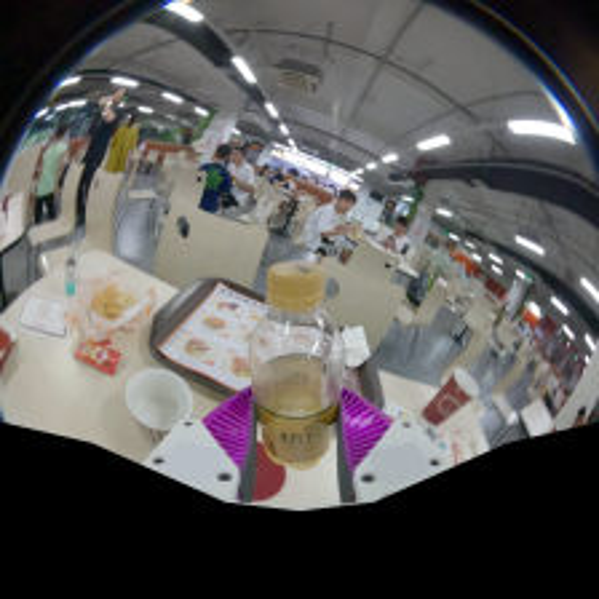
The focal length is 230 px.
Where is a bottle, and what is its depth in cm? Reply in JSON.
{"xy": [295, 351], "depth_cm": 9.4}
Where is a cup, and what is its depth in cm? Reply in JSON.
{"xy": [159, 399], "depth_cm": 23.0}
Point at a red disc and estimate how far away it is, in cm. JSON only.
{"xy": [271, 477], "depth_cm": 22.3}
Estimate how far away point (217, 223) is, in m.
0.653
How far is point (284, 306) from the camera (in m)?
0.094
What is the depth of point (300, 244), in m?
2.555
